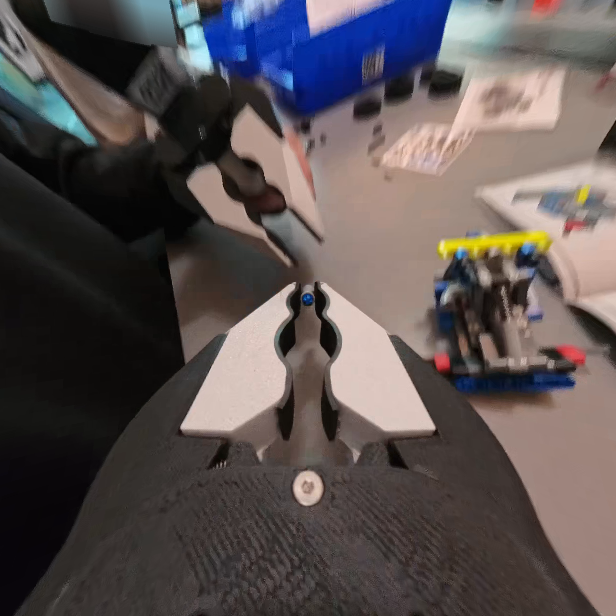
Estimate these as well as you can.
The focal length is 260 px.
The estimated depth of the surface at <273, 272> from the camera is 0.266 metres.
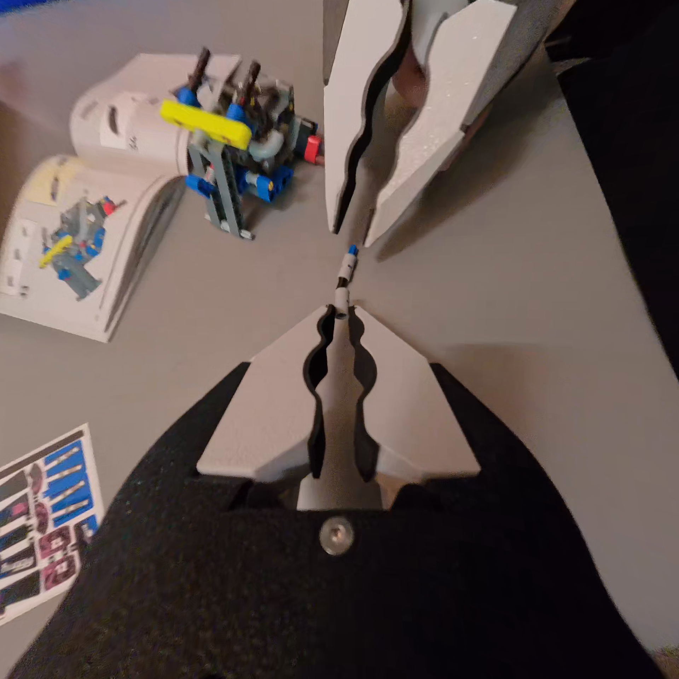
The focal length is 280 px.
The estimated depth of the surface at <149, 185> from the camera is 0.199 metres.
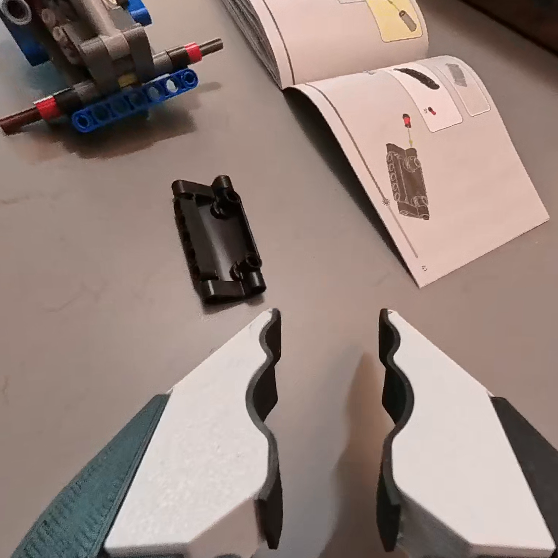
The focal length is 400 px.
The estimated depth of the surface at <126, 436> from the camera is 0.081 metres.
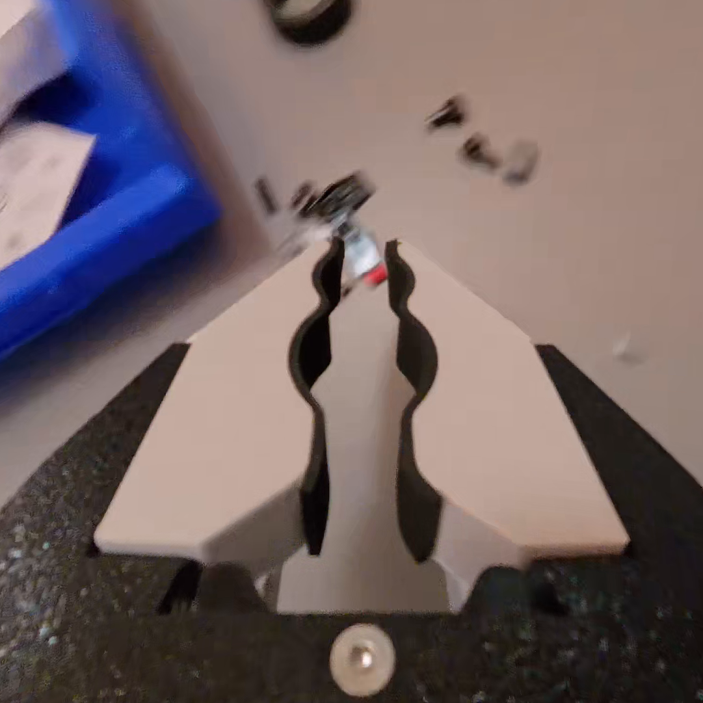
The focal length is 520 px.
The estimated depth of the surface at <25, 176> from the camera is 0.241 metres.
